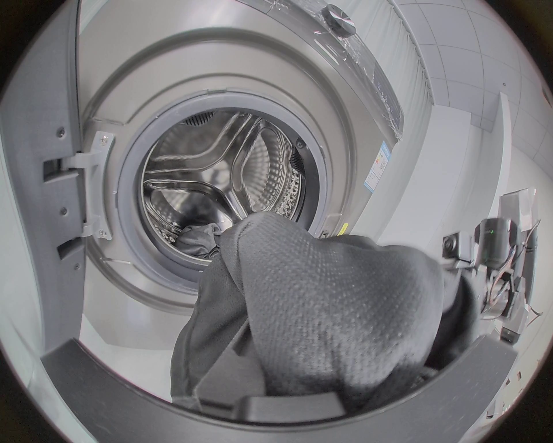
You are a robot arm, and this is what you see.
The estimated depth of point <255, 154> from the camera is 461 millimetres.
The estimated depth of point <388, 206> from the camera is 1700 millimetres.
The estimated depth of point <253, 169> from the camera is 484 millimetres.
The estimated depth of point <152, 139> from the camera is 111 millimetres.
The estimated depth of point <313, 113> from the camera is 178 millimetres.
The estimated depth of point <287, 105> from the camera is 156 millimetres.
